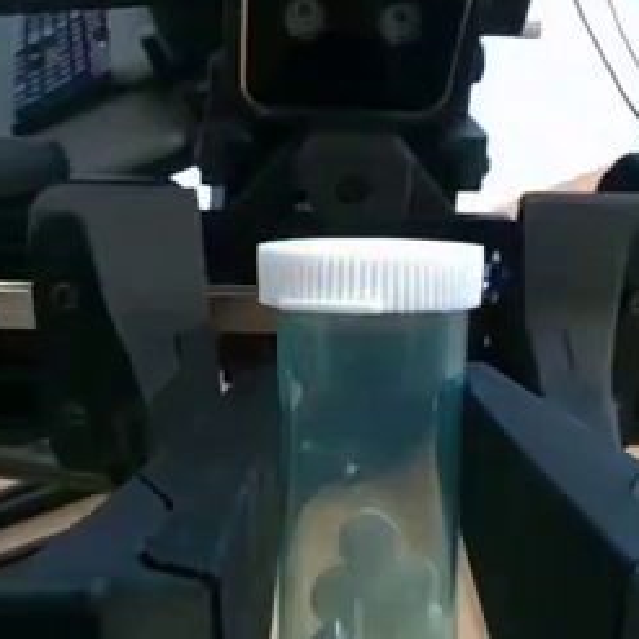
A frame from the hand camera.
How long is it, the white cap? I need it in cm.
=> The true length of the white cap, not its pixel size, is 2.5cm.
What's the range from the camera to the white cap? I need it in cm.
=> The range from the camera to the white cap is 9.0cm.
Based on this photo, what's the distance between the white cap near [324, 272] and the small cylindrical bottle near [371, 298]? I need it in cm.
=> The small cylindrical bottle near [371, 298] lies at a distance from the white cap near [324, 272] of about 0.6cm.
